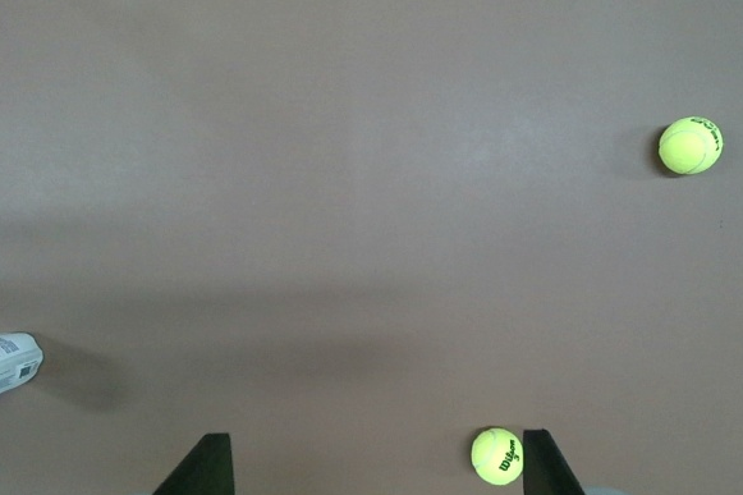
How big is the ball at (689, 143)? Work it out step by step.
True size: about 6.6 cm
Opposite edges: (678, 120), (703, 170)
Size in the image = sqrt((703 - 678)^2 + (170 - 120)^2) = 56 px
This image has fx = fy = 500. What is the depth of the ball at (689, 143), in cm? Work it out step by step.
Distance = focal length * true size / size in the image = 500 * 6.6 / 56 = 58.9 cm
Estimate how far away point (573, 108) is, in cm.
61.4
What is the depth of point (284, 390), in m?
0.678
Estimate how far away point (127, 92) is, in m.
0.634
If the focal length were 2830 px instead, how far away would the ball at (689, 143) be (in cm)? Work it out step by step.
Distance = focal length * true size / size in the image = 2830 * 6.6 / 56 = 333.5 cm
